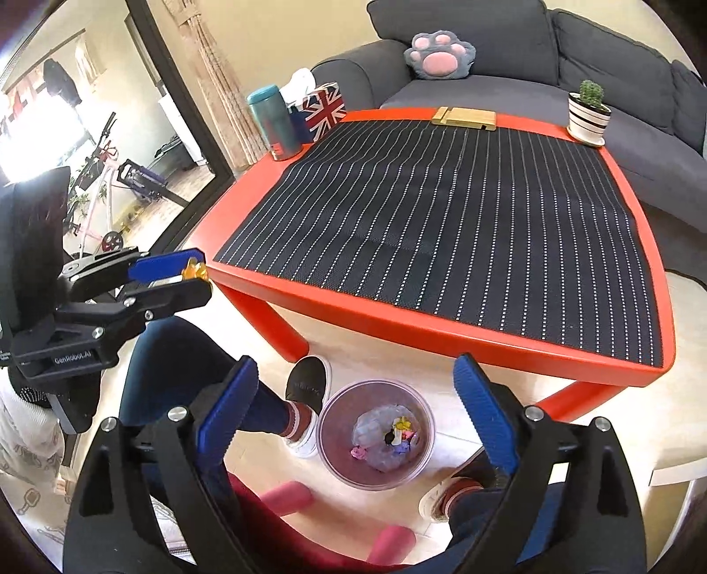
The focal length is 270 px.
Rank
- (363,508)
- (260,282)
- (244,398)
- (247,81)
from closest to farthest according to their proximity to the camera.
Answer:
1. (244,398)
2. (260,282)
3. (363,508)
4. (247,81)

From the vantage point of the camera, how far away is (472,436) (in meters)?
0.54

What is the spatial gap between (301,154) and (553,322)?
51.5 centimetres

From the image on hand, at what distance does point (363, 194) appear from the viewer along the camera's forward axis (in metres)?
0.36

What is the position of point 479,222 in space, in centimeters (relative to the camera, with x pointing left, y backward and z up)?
(-14.3, -28.2, 7.3)

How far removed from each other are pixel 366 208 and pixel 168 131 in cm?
312.1

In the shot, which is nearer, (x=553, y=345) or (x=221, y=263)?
(x=553, y=345)

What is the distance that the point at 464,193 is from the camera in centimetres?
31.3

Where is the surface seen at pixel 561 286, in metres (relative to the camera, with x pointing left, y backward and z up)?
(-0.202, -0.209, 0.000)

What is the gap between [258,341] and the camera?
2.803 ft

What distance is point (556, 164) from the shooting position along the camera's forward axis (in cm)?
31.3

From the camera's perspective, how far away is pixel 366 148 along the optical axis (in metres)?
0.45

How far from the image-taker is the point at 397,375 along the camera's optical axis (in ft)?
2.22

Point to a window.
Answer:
(27, 111)

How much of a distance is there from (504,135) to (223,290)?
0.62 metres

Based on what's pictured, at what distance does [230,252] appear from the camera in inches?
14.28

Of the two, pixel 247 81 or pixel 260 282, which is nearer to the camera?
pixel 260 282

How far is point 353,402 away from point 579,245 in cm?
48.4
